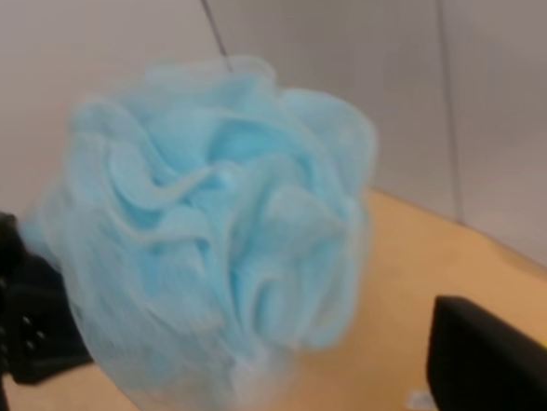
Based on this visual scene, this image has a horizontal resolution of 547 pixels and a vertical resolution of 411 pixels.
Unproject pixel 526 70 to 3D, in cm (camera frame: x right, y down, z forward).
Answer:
(21.5, -11.5, 49.6)

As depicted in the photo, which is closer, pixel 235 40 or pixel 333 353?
pixel 333 353

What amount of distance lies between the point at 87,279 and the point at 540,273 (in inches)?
20.45

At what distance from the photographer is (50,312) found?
25.5cm

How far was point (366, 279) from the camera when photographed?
0.668m

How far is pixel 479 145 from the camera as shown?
61.2cm

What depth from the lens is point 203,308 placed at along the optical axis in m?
0.197

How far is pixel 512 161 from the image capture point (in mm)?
584

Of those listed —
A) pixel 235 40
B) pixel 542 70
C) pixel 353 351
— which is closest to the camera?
pixel 542 70

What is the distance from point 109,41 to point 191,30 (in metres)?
0.128

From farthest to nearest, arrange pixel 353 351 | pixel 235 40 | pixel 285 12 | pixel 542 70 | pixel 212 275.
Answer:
pixel 235 40, pixel 285 12, pixel 353 351, pixel 542 70, pixel 212 275

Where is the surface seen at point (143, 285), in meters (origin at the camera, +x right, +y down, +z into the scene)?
(-0.046, 0.028, 0.203)

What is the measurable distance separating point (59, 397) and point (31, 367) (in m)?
0.473

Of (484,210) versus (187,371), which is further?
(484,210)

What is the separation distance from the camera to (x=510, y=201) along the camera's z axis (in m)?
0.620

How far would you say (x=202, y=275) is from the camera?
0.198m

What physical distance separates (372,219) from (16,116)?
0.538 meters

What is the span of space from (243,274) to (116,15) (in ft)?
2.420

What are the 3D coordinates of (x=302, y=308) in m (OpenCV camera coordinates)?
(0.011, 0.037, 0.207)

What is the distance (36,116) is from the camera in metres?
0.859

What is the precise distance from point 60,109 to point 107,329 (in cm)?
73.3

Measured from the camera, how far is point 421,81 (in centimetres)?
61.1

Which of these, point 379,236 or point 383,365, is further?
point 379,236
